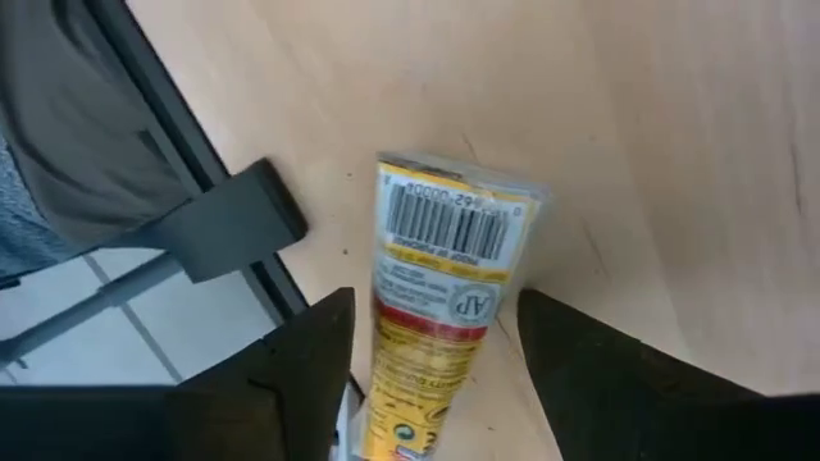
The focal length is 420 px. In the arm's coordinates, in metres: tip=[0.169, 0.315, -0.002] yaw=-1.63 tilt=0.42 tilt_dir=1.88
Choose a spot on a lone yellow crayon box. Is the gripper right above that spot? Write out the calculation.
Lone yellow crayon box: pixel (442, 275)
Where the gripper would land: (447, 302)
Error right in the image ≈ 0.002 m
Error up in the image ≈ 0.016 m
Image right, in the arm's axes = (cos(yaw), sin(yaw)) = (cos(-1.63), sin(-1.63)) = (-0.059, -0.998)
Image up, in the arm's axes = (-sin(yaw), cos(yaw)) = (0.998, -0.059)
Move = error right × image right + error up × image up = 0.002 × (-0.059, -0.998) + 0.016 × (0.998, -0.059) = (0.016, -0.003) m
Goal = tip + move = (0.169, 0.315) + (0.016, -0.003) = (0.185, 0.312) m
Length of the move = √(0.016² + (-0.003)²) = 0.016 m
Lined up (within 0.02 m)? 0.016 < 0.02, so yes
